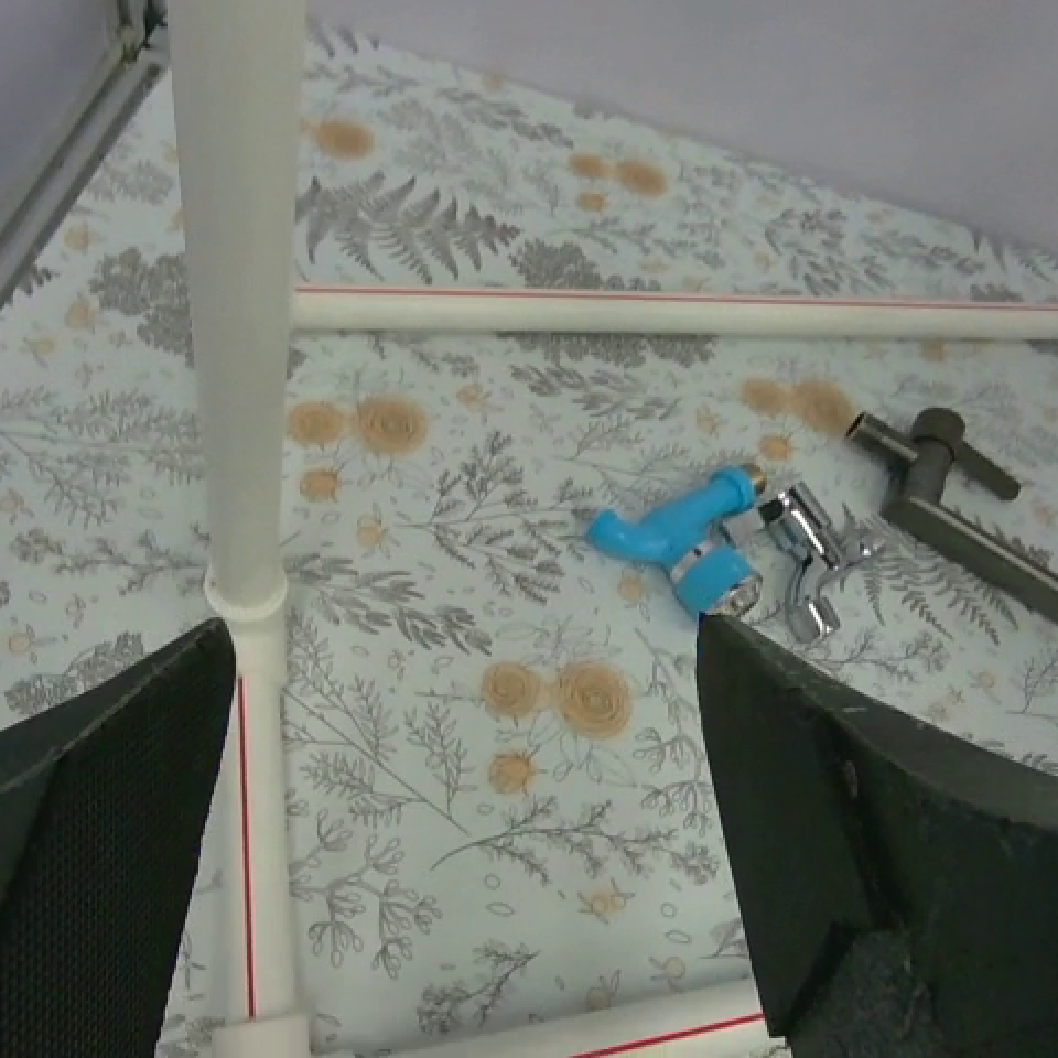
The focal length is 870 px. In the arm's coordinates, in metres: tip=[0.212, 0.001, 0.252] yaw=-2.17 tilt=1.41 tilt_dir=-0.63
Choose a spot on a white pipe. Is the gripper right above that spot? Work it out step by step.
White pipe: at (439, 309)
Going straight down, the gripper lands at: (350, 881)
Offset right in the picture ≈ 0.026 m
Offset up in the picture ≈ 0.306 m
Picture right, in the arm's axes = (cos(yaw), sin(yaw)) = (cos(-2.17), sin(-2.17)) = (-0.564, -0.826)
Picture up, in the arm's axes = (-sin(yaw), cos(yaw)) = (0.826, -0.564)
Move = offset right * picture right + offset up * picture up = 0.026 * (-0.564, -0.826) + 0.306 * (0.826, -0.564) = (0.238, -0.194) m
Target = tip + move = (0.212, 0.001) + (0.238, -0.194) = (0.450, -0.193) m
Distance to move = sqrt(0.238^2 + (-0.194)^2) = 0.307 m
Lined up (within 0.02 m)? 0.307 >= 0.02, so no
